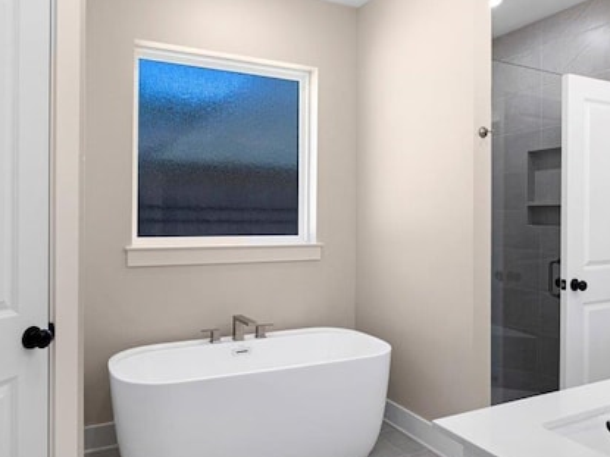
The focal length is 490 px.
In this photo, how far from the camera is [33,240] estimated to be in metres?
1.53

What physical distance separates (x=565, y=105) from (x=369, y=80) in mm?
1206

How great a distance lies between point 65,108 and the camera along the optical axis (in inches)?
63.8

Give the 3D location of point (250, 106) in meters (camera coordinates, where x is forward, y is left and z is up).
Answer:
(3.22, 0.36, 0.81)

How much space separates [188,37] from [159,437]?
2.17m

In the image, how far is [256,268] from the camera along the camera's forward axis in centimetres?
312

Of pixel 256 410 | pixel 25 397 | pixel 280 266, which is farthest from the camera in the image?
pixel 280 266

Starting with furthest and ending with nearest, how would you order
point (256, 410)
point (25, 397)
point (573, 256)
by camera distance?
point (573, 256) > point (256, 410) > point (25, 397)

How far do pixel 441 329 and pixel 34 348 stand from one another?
78.1 inches

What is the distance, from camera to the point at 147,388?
2059mm

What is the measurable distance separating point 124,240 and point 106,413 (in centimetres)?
96

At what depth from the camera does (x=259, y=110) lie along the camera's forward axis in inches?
128

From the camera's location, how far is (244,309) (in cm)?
307

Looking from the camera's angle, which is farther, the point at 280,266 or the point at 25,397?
the point at 280,266

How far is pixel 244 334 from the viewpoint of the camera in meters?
2.92

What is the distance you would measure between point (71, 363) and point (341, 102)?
2.40 m

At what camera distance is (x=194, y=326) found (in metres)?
2.93

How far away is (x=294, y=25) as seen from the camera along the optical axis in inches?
126

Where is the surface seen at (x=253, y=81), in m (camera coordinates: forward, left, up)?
(3.23, 0.34, 0.97)

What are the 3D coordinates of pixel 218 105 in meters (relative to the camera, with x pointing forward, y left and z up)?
(3.12, 0.56, 0.79)

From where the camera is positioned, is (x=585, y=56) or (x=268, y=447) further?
(x=585, y=56)

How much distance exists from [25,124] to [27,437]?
967 millimetres

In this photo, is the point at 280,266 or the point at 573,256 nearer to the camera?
the point at 573,256
